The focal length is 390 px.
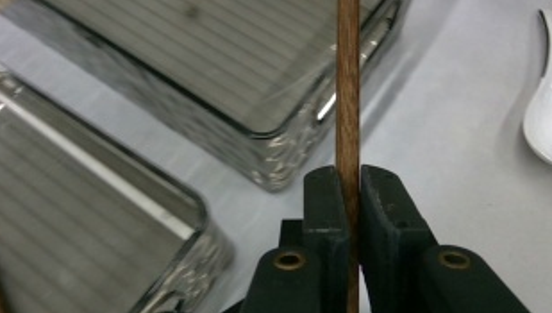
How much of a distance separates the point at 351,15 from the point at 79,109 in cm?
21.5

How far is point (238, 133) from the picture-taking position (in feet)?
0.52

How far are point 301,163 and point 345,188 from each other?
128 mm

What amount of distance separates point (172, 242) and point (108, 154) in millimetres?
68

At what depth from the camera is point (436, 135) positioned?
23.2 centimetres

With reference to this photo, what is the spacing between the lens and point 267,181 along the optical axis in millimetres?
209

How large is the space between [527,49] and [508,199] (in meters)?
0.11

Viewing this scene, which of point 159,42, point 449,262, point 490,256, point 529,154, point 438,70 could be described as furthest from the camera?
point 159,42

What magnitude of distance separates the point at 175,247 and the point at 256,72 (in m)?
0.12

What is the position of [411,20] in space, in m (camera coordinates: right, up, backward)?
(0.096, 0.096, -0.267)

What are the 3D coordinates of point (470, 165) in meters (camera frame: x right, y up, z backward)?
(0.118, -0.005, -0.223)

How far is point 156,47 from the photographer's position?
0.27 m

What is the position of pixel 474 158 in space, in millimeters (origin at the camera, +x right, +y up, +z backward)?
(121, -1, -224)

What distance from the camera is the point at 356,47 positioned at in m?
0.09

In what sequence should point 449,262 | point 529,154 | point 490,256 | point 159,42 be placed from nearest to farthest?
point 449,262
point 490,256
point 529,154
point 159,42

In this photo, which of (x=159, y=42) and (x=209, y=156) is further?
(x=159, y=42)

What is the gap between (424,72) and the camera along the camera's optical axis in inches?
9.84

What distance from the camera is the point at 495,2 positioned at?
0.27 meters

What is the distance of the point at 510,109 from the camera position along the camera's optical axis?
0.773ft

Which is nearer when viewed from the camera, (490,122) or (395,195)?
(395,195)

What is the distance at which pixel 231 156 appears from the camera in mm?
210

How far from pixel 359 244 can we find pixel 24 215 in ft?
0.70

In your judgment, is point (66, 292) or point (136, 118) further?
point (136, 118)
